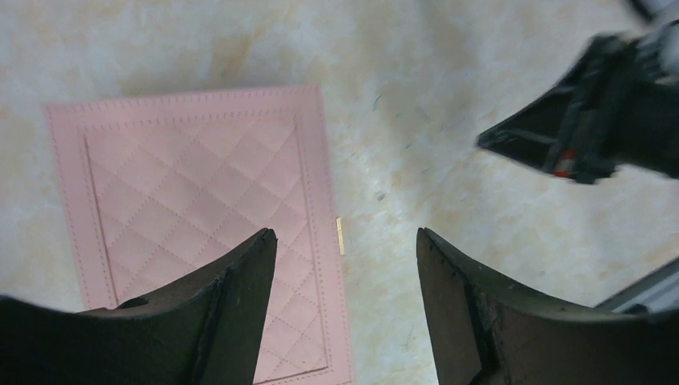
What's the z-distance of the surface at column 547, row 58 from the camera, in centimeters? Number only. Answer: 42.2
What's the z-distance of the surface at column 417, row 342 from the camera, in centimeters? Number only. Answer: 41.0
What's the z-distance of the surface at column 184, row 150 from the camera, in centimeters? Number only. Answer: 23.2
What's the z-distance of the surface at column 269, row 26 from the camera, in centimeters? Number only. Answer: 33.9
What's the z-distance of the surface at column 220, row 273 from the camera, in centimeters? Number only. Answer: 9.6
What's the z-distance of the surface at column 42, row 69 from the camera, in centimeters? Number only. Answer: 29.5
